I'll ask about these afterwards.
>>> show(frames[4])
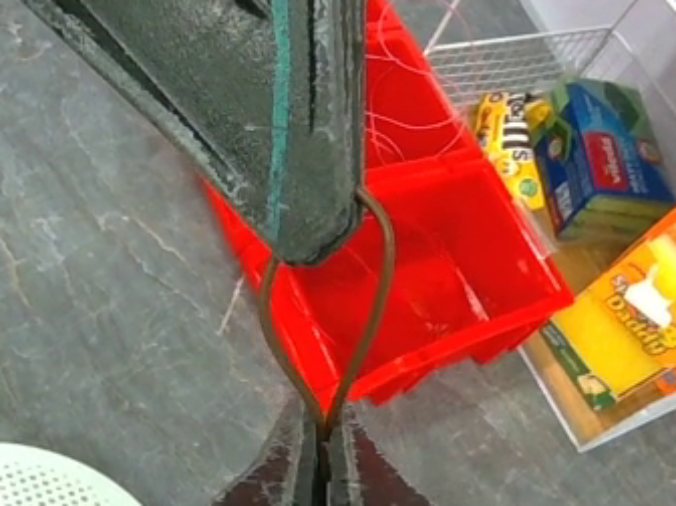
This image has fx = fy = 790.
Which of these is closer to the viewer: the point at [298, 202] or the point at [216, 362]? the point at [298, 202]
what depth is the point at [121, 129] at 0.565 m
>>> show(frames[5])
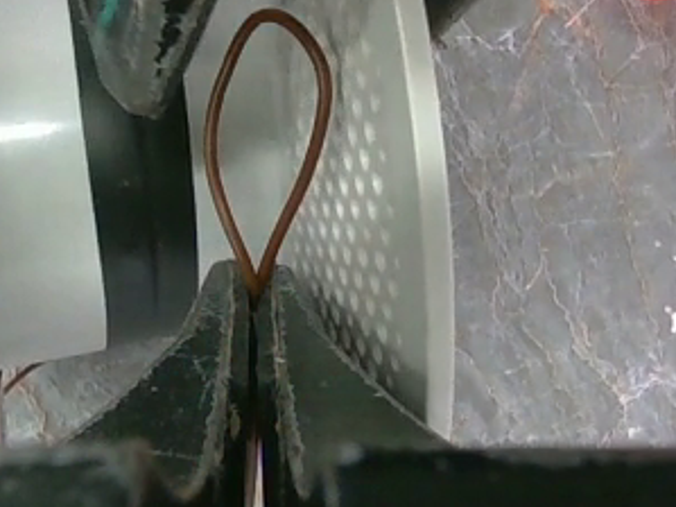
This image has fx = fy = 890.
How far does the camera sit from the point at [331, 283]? 0.130 m
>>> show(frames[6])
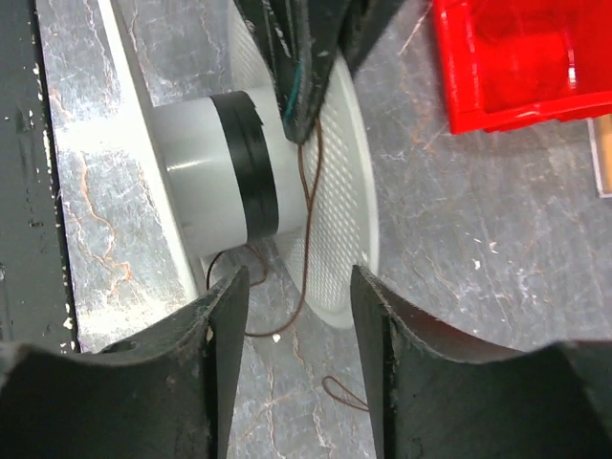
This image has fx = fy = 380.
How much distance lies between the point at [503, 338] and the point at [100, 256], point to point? 0.372 m
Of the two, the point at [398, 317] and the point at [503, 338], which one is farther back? the point at [503, 338]
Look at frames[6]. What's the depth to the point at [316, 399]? 0.324 m
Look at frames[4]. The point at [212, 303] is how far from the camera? 0.512 m
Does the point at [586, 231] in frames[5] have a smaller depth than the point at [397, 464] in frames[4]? yes
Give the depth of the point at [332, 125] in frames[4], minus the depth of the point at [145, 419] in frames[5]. 0.029 m
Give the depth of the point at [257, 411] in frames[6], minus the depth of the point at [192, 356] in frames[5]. 0.209 m
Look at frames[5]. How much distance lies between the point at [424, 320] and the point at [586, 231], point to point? 0.248 m
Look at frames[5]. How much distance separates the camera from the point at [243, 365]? 0.108 m
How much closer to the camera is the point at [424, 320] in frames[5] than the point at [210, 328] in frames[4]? 0.399 m
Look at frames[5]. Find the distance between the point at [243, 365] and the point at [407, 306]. 0.021 m
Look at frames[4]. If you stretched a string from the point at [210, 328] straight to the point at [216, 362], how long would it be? 0.024 m
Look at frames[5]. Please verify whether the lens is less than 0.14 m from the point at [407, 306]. yes
